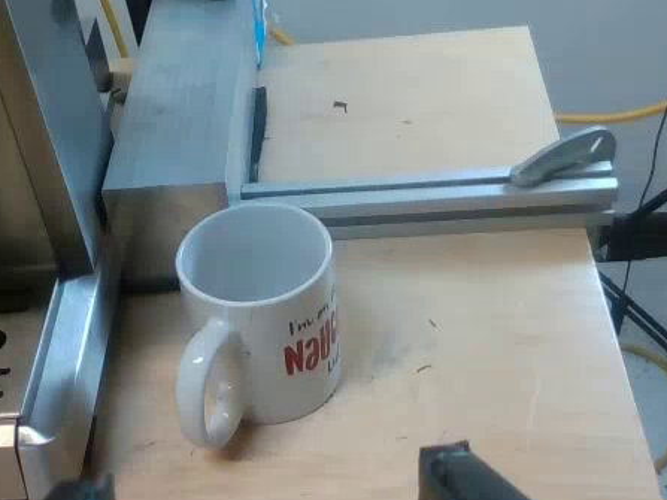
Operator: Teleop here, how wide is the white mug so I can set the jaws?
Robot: 0.077 m.
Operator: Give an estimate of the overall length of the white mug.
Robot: 0.120 m.
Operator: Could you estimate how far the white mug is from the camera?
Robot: 0.515 m.
